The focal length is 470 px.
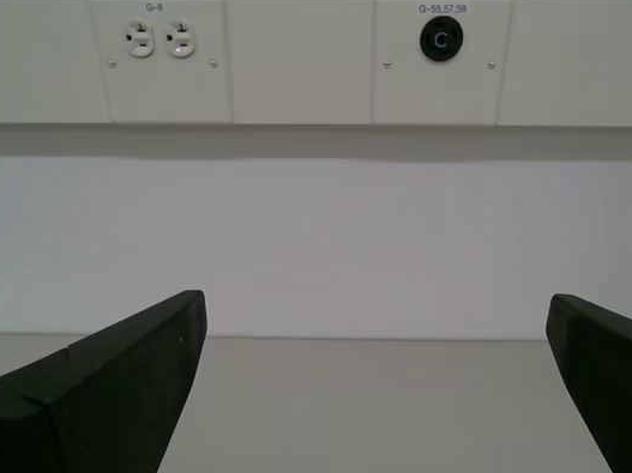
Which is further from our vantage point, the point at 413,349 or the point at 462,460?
the point at 413,349

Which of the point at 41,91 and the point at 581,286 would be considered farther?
the point at 581,286

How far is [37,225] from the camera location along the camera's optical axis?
604 mm

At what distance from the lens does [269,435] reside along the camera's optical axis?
49.6cm

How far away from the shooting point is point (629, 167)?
522 millimetres

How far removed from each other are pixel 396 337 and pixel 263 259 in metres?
0.210

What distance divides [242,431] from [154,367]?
0.461 metres

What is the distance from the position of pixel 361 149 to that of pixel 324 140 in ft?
0.144

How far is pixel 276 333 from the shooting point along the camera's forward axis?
2.115 feet

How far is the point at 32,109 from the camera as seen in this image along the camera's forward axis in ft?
1.621

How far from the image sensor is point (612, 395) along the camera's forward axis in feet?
0.270

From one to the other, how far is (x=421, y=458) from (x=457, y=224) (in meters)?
0.267

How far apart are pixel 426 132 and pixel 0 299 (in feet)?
1.988

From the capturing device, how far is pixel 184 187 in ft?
1.871

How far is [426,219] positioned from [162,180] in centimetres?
32.4

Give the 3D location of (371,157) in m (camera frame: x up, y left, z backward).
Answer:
(0.092, -0.065, -0.540)

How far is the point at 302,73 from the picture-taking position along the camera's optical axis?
1.499 ft

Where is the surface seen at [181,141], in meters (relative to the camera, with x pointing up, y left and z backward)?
(0.110, 0.156, -0.547)

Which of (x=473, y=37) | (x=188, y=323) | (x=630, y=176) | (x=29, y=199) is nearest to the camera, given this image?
(x=188, y=323)

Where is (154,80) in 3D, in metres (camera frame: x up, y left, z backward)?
(0.157, 0.162, -0.471)

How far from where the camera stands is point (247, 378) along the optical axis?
575 mm

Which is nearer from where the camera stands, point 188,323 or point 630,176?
point 188,323

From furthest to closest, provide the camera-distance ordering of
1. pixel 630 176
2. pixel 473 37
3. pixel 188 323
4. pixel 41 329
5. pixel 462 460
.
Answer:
pixel 41 329 > pixel 630 176 > pixel 462 460 > pixel 473 37 > pixel 188 323
